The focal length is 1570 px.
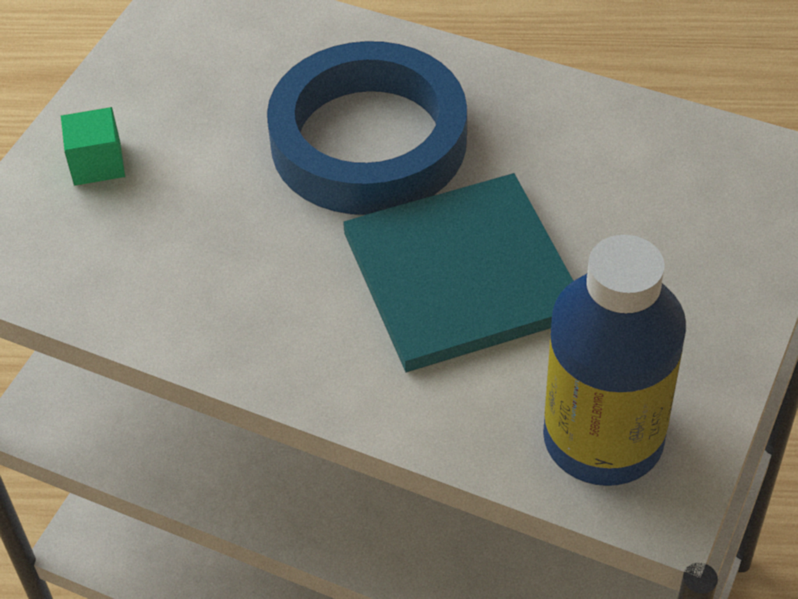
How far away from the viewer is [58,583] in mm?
1022

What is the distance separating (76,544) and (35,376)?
0.482ft

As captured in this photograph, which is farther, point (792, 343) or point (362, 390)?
point (792, 343)

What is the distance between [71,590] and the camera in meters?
1.021

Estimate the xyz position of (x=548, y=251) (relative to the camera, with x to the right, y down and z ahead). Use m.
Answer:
(0.074, -0.024, 0.780)

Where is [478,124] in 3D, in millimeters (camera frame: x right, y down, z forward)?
(43, -94, 850)

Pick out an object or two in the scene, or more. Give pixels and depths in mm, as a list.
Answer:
- block (92, 146): 810 mm
- tile (459, 271): 774 mm

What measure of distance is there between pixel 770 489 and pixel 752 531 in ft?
0.186

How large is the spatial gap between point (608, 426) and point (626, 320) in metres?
0.059

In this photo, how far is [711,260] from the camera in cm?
78.6

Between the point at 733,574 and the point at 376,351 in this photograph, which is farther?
the point at 733,574

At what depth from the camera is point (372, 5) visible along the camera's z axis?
1582 mm

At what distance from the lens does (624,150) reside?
835 mm

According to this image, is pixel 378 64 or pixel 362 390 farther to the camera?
pixel 378 64

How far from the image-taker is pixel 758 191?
81.4 cm

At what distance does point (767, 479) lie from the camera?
1074 mm

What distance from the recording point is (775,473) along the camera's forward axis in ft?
3.507

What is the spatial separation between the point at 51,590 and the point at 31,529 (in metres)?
0.058
